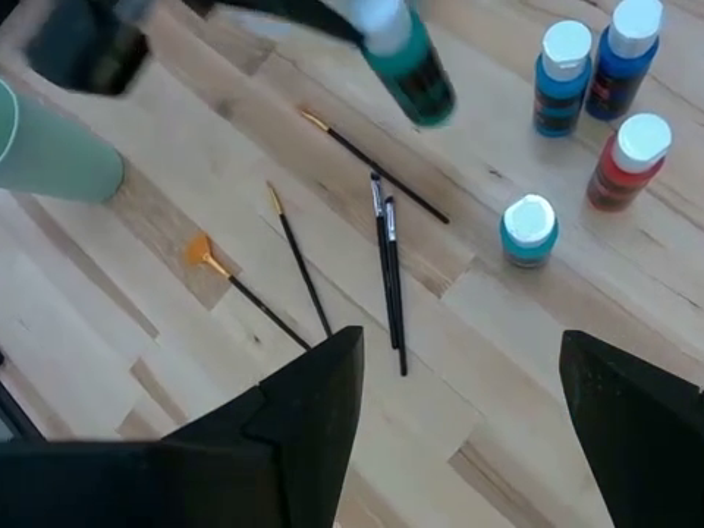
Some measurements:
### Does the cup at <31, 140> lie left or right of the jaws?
left

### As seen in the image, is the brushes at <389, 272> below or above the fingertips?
above

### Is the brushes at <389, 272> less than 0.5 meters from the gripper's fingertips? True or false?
true

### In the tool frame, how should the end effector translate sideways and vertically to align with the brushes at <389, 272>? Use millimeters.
left by 36 millimeters; down by 78 millimeters

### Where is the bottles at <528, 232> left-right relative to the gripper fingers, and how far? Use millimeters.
right by 47 millimeters

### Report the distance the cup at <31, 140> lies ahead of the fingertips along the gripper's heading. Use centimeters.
around 26.4 centimeters

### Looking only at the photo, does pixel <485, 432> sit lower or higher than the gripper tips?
lower

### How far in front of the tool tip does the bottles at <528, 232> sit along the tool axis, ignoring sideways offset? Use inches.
around 6.0 inches

